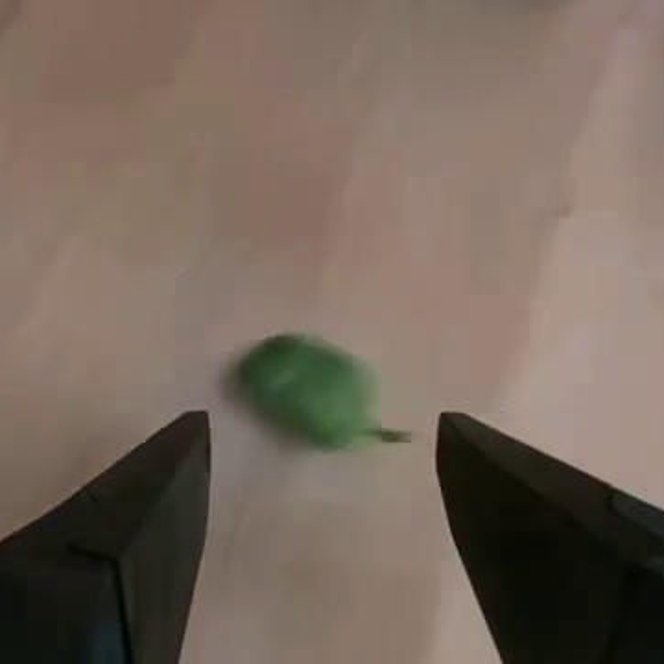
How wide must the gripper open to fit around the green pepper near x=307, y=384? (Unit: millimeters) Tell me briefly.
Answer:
Side to side, the width of the green pepper near x=307, y=384 is about 24 mm.
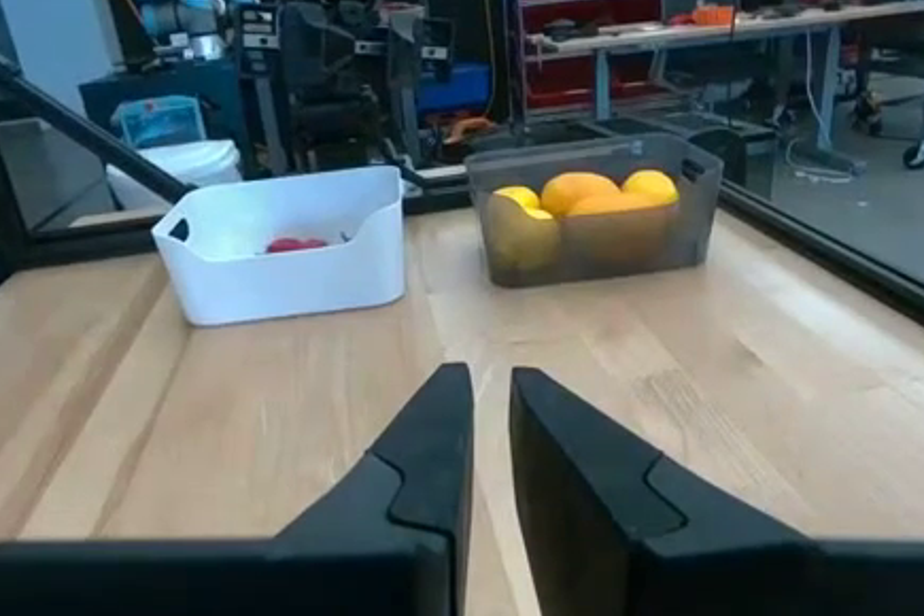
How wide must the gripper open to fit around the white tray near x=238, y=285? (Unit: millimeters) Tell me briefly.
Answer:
Side to side, the width of the white tray near x=238, y=285 is about 181 mm.
